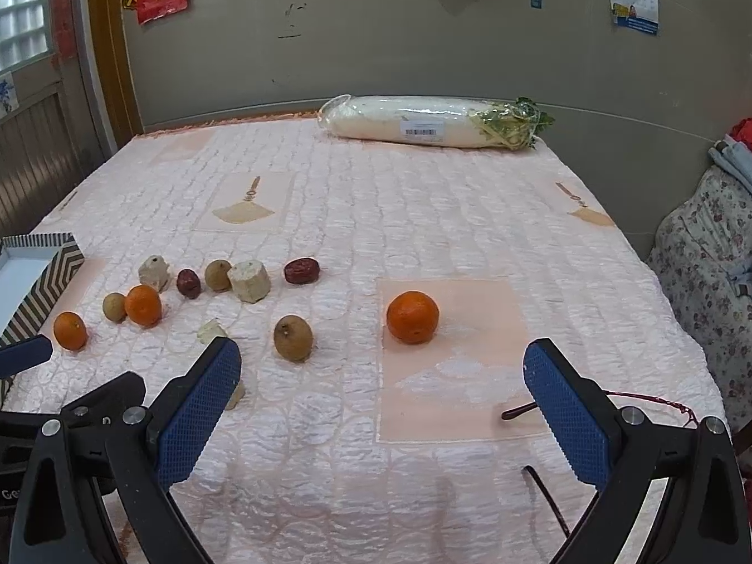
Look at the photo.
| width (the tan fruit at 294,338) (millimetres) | 25 |
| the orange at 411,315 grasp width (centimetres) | 3.3 |
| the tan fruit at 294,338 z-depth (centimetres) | 20.5 |
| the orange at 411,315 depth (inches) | 8.2 |
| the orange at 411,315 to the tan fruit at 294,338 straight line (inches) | 2.9 |
